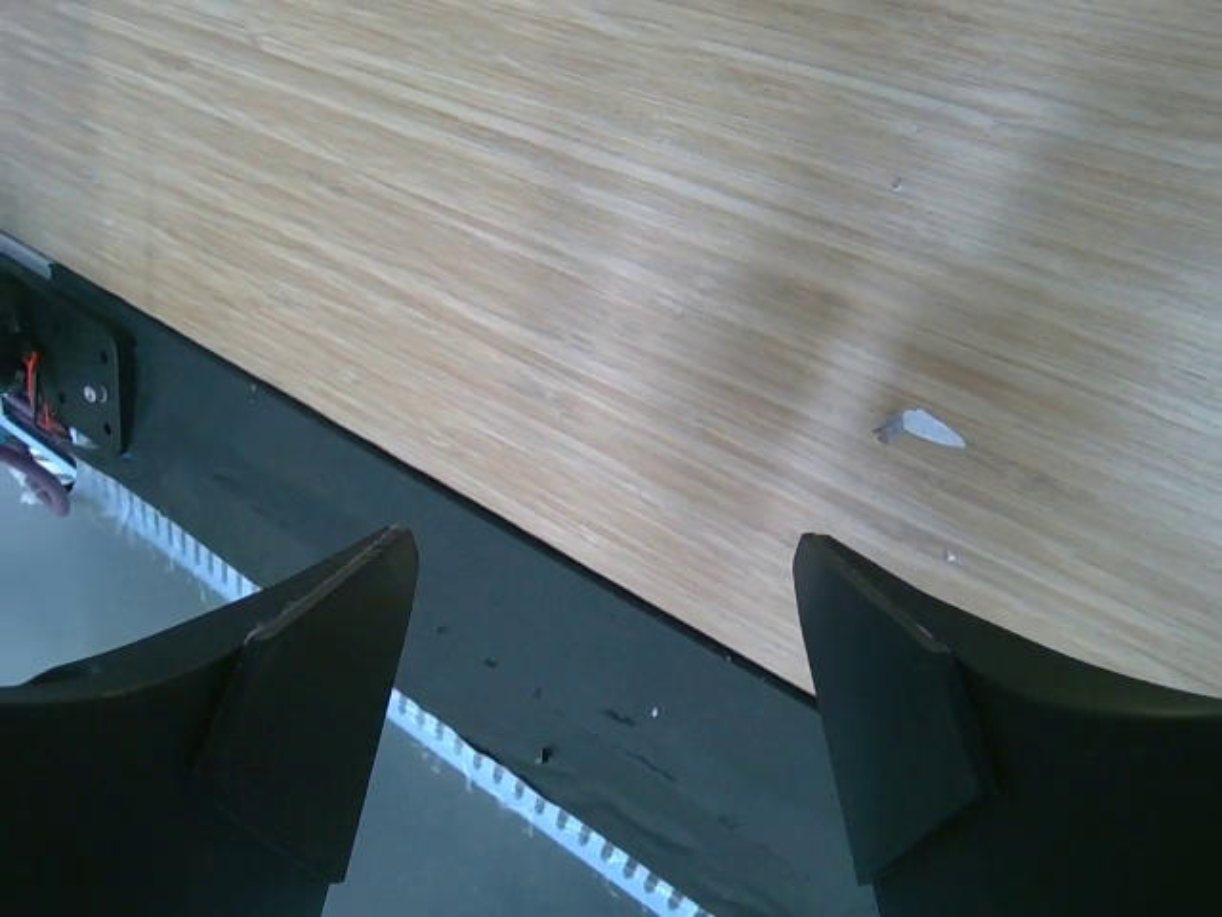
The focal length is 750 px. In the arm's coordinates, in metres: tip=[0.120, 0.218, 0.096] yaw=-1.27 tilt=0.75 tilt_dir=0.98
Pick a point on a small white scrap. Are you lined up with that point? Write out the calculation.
Small white scrap: pixel (913, 421)
Where the gripper would land if lowered vertically: (751, 444)
Offset right in the image ≈ 0.044 m
Offset up in the image ≈ 0.013 m
Image right, in the arm's axes = (cos(yaw), sin(yaw)) = (cos(-1.27), sin(-1.27)) = (0.296, -0.955)
Image up, in the arm's axes = (-sin(yaw), cos(yaw)) = (0.955, 0.296)
Move = offset right · image right + offset up · image up = 0.044 · (0.296, -0.955) + 0.013 · (0.955, 0.296) = (0.025, -0.038) m
Target = tip + move = (0.120, 0.218) + (0.025, -0.038) = (0.145, 0.180) m
Length of the move = √(0.025² + (-0.038)²) = 0.045 m
Lined up (within 0.02 m)? 0.045 ≥ 0.02, so no
